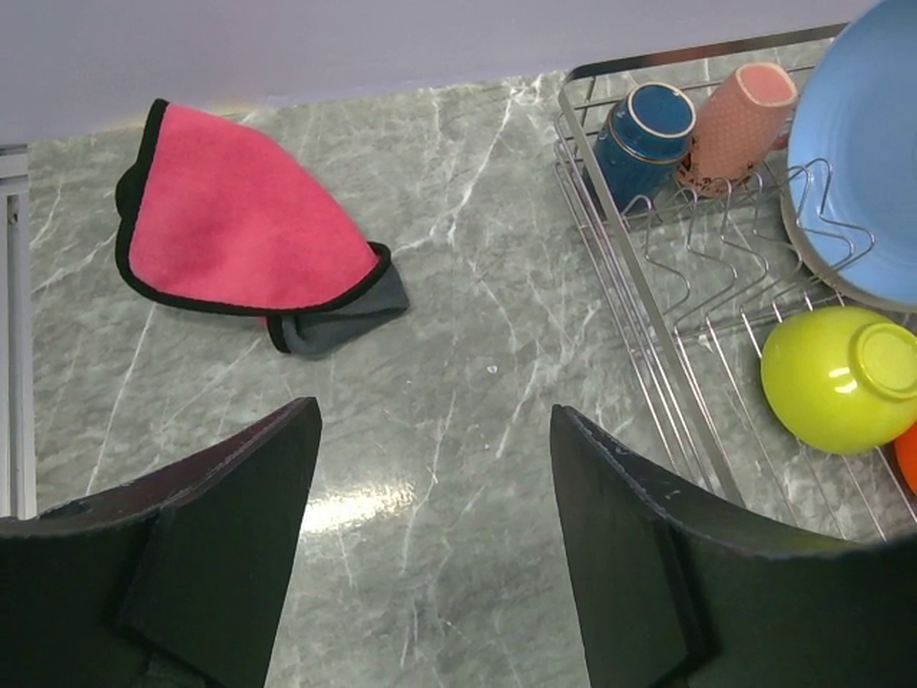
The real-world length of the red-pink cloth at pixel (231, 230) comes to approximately 19.1 cm.
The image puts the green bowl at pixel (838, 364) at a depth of 37.5 cm.
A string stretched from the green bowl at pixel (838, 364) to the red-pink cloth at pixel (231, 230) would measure 43.6 cm.
